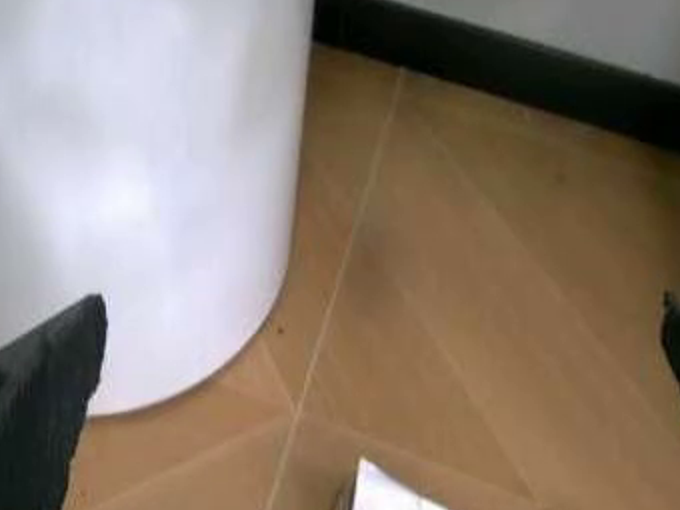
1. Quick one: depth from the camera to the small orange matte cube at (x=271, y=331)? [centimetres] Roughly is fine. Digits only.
Not in frame
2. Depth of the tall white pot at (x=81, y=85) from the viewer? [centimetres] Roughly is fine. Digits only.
34
